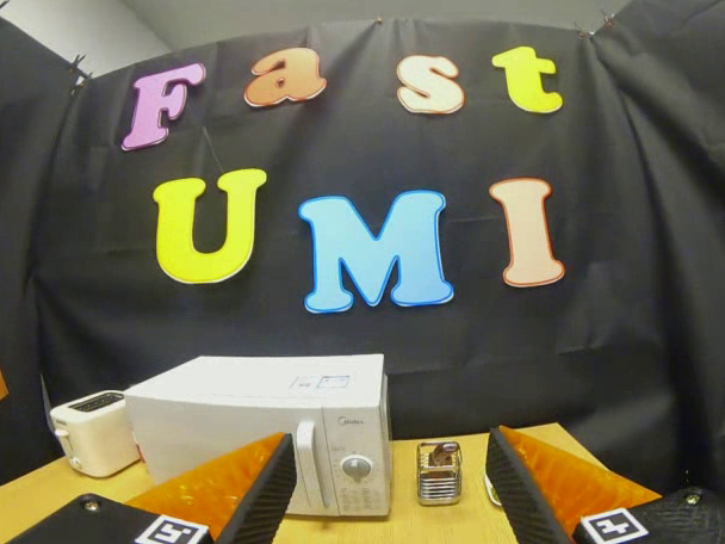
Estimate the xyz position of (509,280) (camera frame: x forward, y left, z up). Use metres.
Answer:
(0.871, -0.352, -0.024)

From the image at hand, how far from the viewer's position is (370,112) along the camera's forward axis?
37.52 inches

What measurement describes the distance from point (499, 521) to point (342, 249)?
71.3 centimetres

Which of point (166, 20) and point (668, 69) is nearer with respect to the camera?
point (668, 69)

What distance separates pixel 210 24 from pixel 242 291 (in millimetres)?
2329

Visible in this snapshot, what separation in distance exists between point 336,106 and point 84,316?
38.76 inches

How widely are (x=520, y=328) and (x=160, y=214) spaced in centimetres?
98.3

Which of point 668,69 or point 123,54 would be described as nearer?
point 668,69

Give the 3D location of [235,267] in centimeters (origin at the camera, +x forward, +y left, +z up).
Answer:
(89.8, 31.0, 1.2)

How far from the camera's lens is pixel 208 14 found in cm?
182.6

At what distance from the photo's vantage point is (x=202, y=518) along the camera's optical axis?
78mm

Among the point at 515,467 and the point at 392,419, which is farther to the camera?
the point at 392,419

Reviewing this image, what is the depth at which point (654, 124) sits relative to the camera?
2.448 feet

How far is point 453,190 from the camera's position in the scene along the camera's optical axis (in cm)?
91.1

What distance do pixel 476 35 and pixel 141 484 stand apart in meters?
1.629

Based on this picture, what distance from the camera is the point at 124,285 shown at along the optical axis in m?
0.903

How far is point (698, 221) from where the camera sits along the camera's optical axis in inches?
24.82

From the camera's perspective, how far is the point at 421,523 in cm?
46.0

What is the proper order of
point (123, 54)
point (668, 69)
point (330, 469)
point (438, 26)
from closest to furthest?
point (330, 469) < point (668, 69) < point (438, 26) < point (123, 54)

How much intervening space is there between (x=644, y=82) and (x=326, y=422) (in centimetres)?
121.7

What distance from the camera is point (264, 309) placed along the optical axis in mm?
887

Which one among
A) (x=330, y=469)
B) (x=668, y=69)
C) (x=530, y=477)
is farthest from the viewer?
(x=668, y=69)

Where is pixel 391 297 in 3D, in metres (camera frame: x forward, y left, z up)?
(0.880, -0.067, -0.067)
